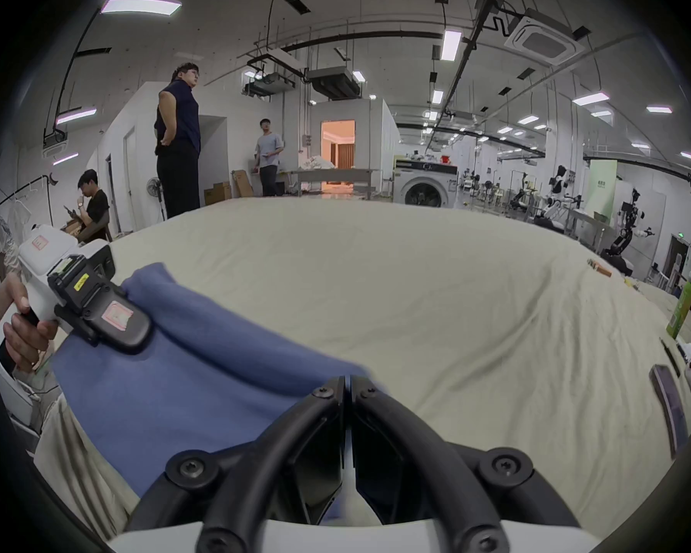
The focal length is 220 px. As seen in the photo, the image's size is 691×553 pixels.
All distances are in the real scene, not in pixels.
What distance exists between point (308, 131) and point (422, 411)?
770.5cm

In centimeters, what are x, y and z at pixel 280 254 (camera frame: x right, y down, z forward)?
(-12.0, -4.1, 39.2)

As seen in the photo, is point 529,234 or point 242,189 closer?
point 529,234

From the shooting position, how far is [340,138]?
21.019ft

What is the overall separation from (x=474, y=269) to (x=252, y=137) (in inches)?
264.13

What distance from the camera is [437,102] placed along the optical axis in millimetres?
5576

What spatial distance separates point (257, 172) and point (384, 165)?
389.8 cm

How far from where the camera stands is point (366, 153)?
6.12 metres

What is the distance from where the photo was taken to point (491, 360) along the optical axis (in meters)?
0.17

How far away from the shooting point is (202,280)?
1.014 feet

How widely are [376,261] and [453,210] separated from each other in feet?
2.37

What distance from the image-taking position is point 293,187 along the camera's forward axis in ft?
20.80

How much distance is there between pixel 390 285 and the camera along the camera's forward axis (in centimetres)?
29.5

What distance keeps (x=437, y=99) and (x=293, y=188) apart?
18.760ft

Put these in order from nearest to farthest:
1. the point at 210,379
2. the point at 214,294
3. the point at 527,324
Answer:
the point at 210,379 → the point at 527,324 → the point at 214,294

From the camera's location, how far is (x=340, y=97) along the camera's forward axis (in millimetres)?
5303

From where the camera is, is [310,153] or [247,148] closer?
[247,148]

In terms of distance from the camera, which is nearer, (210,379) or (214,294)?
(210,379)

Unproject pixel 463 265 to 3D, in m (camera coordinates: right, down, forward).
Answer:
(0.209, -0.020, 0.352)

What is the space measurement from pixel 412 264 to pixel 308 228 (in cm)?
29.2

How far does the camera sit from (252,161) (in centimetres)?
529.5

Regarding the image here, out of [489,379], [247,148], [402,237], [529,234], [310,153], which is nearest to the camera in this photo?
[489,379]

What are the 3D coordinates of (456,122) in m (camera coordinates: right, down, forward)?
(3.966, -5.637, 6.021)
